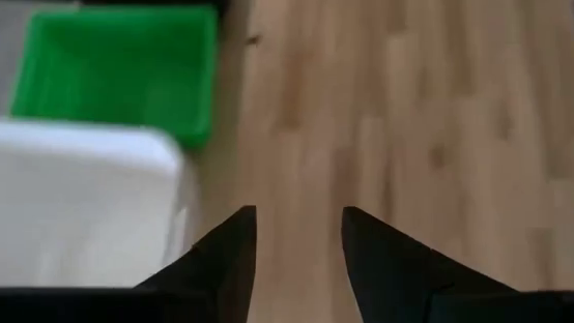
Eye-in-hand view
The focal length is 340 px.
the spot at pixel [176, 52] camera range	0.335 m
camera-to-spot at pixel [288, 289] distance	0.424 m
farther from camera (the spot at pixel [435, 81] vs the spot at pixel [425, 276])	The spot at pixel [435, 81]
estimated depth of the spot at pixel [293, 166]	0.475 m
